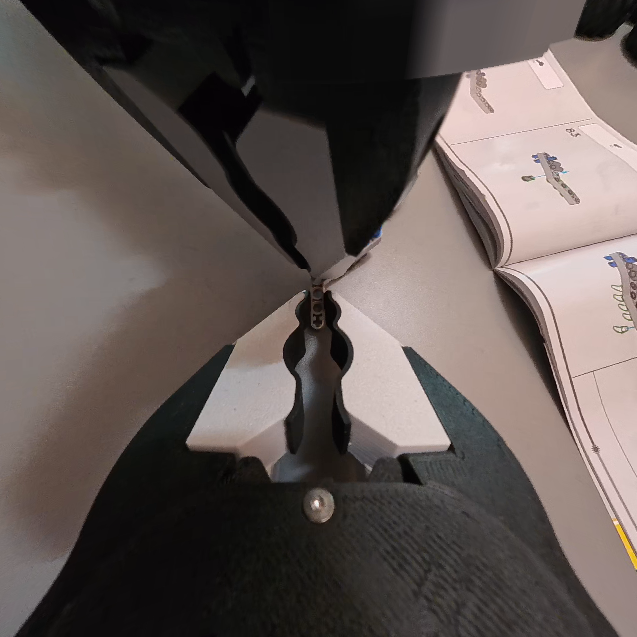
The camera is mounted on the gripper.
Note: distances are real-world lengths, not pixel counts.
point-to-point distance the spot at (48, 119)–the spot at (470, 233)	29.5 centimetres
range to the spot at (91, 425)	13.4 centimetres
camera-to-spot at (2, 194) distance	16.7 centimetres
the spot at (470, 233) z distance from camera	17.0 centimetres
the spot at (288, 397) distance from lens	7.5 centimetres
